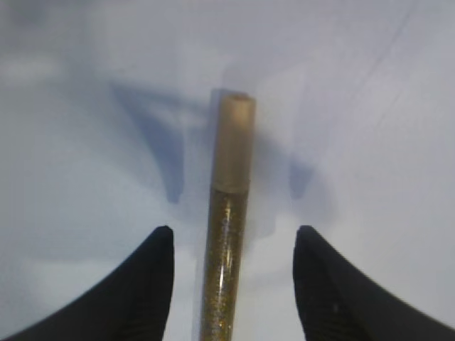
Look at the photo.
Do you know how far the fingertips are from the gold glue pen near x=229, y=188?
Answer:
0.9 inches.
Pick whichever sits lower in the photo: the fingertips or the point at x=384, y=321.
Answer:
The point at x=384, y=321.
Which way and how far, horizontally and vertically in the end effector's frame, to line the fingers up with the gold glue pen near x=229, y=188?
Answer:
0.1 inches left and 0.8 inches up.
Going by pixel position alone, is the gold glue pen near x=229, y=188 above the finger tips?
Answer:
Yes.
